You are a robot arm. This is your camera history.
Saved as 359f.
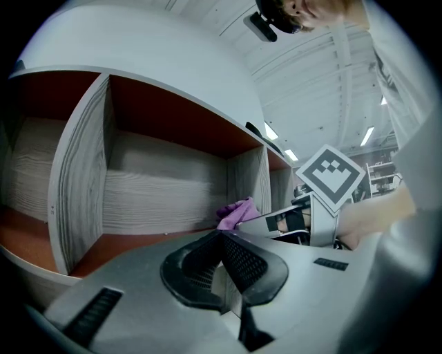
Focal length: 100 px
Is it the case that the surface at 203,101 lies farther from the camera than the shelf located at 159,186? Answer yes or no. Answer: no
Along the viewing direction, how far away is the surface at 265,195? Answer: 22.1 cm
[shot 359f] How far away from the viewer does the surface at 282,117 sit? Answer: 192.9 cm
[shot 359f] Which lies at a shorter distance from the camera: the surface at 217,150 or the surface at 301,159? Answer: the surface at 217,150
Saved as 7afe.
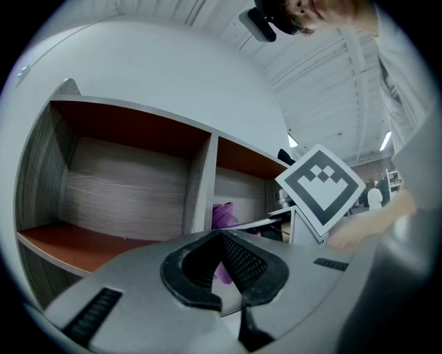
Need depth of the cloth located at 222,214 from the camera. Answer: 16.0 cm
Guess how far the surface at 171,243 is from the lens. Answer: 7.0 cm
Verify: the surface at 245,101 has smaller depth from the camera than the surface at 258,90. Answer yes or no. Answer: yes
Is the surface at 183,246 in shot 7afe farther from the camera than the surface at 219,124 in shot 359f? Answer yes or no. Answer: no
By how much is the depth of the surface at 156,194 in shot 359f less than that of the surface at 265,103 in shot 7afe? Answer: 40.7 cm
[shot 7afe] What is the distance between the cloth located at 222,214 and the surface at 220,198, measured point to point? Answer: 13.8 cm
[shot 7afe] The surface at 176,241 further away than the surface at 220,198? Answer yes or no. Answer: no
